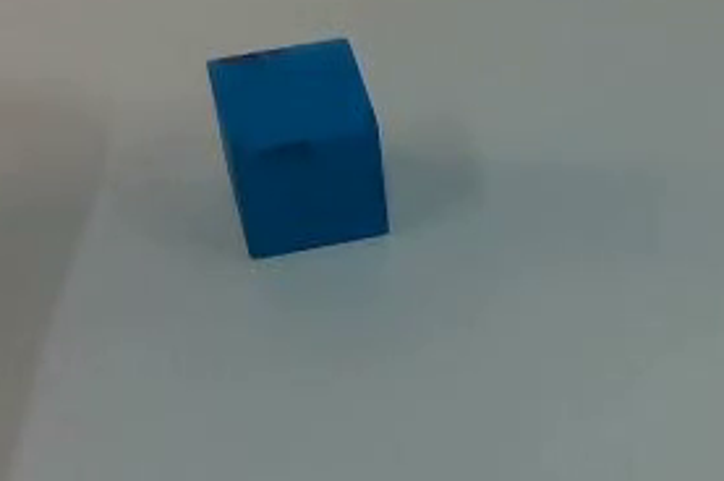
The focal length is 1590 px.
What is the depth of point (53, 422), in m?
0.51
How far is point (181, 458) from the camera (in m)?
0.50
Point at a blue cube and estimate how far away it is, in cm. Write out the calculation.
Position in the image: (294, 108)
Edge pixels: (283, 49), (321, 244)
Size in the image = √((321 − 283)² + (244 − 49)²) = 199 px
Actual size ≈ 6.7 cm
Distance from the camera = focal length × actual size ÷ size in the image = 1590 × 6.7 ÷ 199 = 53.5 cm
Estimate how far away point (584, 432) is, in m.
0.51
